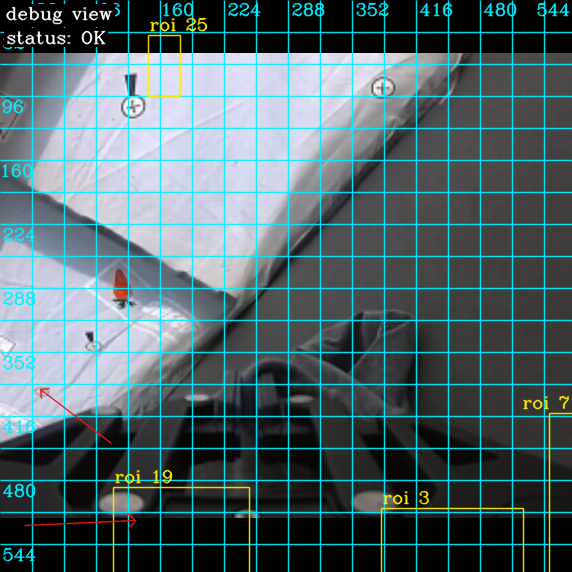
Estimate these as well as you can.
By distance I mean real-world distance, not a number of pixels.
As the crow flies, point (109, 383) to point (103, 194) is 0.389 m.
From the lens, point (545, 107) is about 0.322 m away.
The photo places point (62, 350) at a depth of 0.658 m.
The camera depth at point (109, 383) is 0.734 m.
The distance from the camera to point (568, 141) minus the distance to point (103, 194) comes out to -0.212 m.
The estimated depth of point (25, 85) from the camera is 0.398 m.
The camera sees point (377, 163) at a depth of 0.520 m.
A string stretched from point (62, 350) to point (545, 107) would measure 0.757 m.
